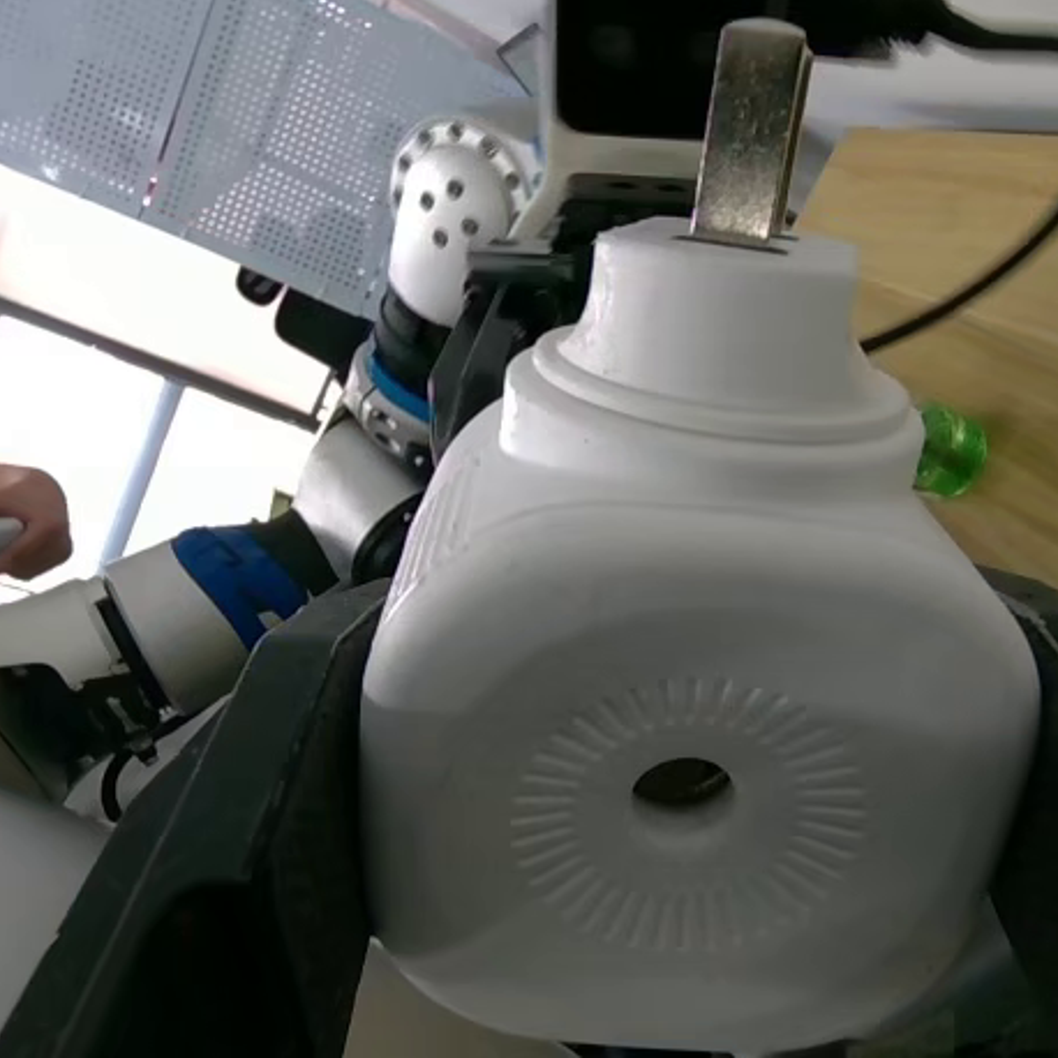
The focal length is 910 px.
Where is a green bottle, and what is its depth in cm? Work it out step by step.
Location: (957, 446)
Edge pixels: (949, 498), (955, 412)
Apparent size = √((955 − 949)² + (498 − 412)²) = 86 px
Physical size ≈ 4.3 cm
Distance = focal length × physical size ÷ apparent size = 910 × 4.3 ÷ 86 = 45.5 cm
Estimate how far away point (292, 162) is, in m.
1.236
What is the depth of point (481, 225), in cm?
28.5
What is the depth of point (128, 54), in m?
1.121
